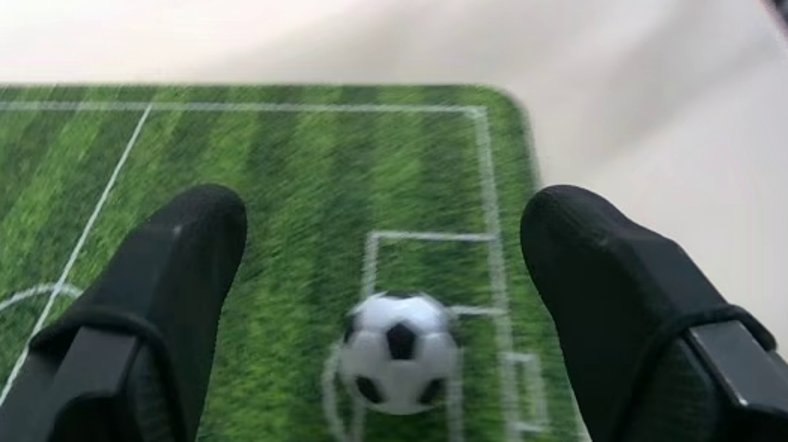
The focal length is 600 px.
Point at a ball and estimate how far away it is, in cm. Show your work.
Location: (397, 352)
Edges: (398, 292), (398, 414)
Size in pixels = 414 - 292 = 122 px
Physical size ≈ 2.3 cm
Depth = focal length * physical size / size in pixels = 600 * 2.3 / 122 = 11.3 cm
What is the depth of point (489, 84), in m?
0.204
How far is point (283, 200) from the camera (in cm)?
17.2
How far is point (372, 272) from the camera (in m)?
0.150
